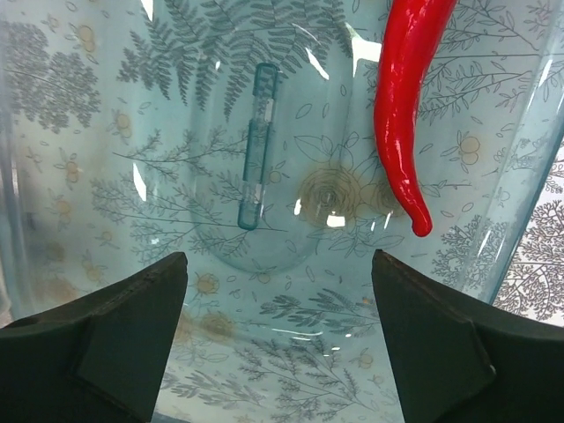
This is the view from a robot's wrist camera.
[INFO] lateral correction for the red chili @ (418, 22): Right.
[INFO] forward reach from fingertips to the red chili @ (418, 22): 92 mm.
